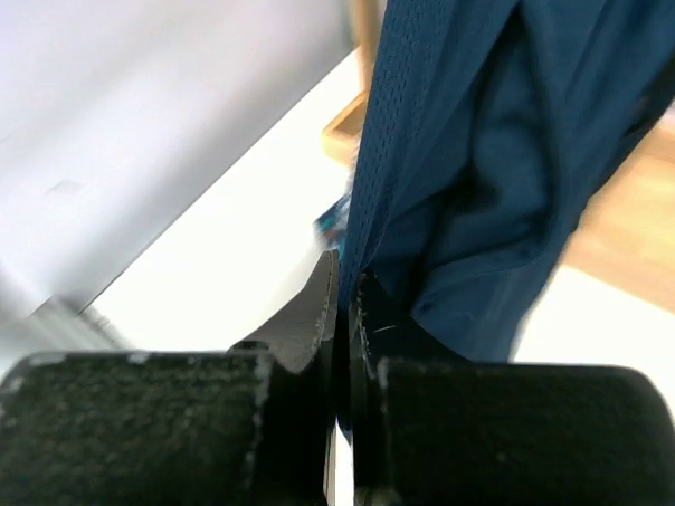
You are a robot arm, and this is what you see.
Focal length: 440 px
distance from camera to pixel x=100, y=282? 637 mm
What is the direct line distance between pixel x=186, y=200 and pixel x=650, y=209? 664 mm
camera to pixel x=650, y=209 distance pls 549 mm
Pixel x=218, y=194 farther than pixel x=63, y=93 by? 200 mm
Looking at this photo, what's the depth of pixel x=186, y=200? 701 mm
